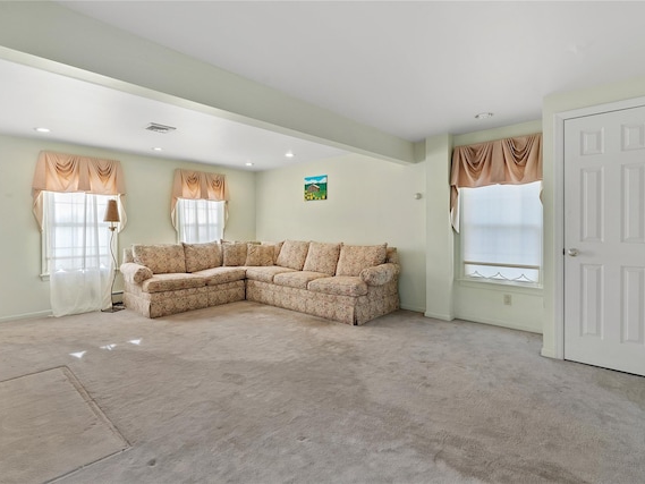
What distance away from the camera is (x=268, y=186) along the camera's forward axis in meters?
7.15

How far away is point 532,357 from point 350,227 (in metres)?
3.24

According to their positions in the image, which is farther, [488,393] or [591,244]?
[591,244]

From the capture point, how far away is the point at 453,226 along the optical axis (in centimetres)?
452

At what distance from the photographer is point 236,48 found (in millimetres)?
2335

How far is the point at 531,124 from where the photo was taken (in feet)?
13.0

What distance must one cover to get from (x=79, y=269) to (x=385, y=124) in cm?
478

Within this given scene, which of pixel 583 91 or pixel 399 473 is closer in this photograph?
pixel 399 473

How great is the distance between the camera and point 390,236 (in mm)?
5247

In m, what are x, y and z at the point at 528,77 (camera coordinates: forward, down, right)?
(2.83, -1.35, 1.70)

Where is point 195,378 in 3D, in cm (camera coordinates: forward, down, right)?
(275, 110, -103)

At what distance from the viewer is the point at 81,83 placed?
9.45 ft

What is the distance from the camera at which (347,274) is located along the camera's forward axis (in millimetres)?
5112

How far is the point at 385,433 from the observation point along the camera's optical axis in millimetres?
2003

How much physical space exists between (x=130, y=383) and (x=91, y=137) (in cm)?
355

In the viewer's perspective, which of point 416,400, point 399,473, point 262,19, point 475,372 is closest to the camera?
point 399,473

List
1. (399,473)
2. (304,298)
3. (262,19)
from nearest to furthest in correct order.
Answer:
(399,473)
(262,19)
(304,298)

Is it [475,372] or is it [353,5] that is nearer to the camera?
[353,5]

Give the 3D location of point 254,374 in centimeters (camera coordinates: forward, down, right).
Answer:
(283, 110, -56)

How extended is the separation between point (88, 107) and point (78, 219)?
229 cm

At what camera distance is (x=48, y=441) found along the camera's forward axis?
191 cm

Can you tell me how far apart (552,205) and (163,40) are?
344cm

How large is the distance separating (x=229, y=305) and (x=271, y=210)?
94.2 inches
